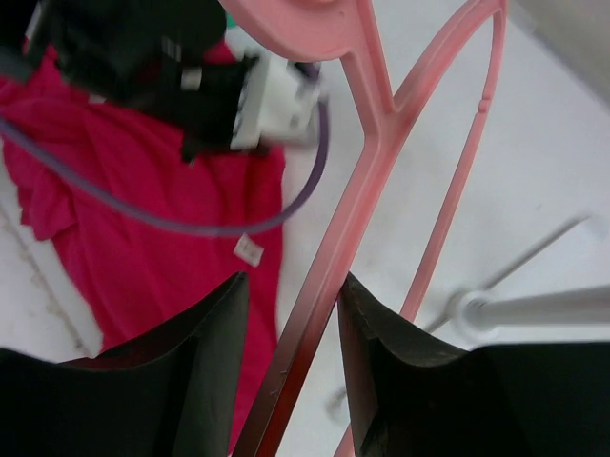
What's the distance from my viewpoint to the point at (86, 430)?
4.5 centimetres.

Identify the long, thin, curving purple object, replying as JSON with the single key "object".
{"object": "cable"}

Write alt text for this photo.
A gripper's dark fingers close around a pink plastic object, with a red cloth and a purple cable blurred in the background.

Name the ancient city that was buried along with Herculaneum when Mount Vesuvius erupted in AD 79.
Pompeii was buried along with Herculaneum by that eruption.

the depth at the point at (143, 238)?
42.6 centimetres.

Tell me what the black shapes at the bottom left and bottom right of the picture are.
They are the fingers of a gripper.

